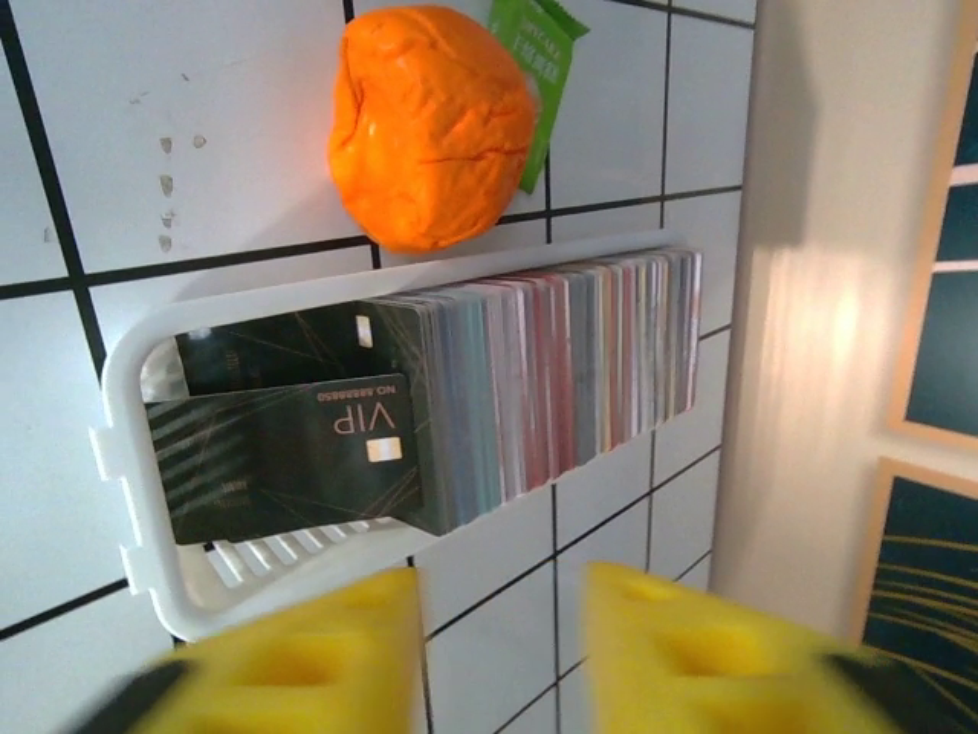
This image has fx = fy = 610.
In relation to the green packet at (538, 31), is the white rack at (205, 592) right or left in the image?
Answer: left
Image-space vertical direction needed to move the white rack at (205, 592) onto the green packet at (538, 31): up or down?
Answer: up
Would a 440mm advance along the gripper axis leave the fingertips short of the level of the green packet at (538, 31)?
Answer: no
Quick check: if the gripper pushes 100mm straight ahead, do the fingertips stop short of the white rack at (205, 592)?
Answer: no
